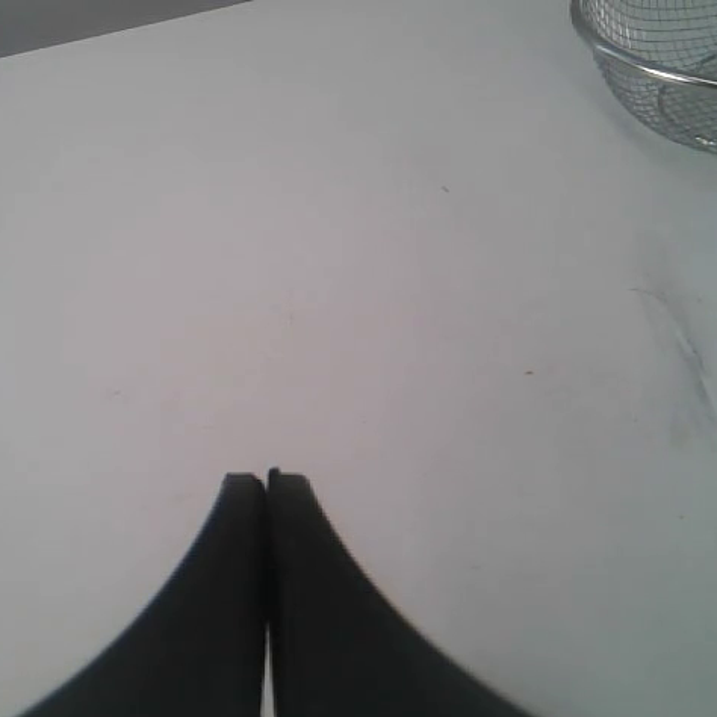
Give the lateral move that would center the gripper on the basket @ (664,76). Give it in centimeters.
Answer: Right: 17.3 centimeters
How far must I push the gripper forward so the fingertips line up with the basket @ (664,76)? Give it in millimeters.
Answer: 237 millimeters
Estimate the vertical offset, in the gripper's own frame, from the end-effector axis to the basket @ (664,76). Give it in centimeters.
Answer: Up: 6.0 centimeters
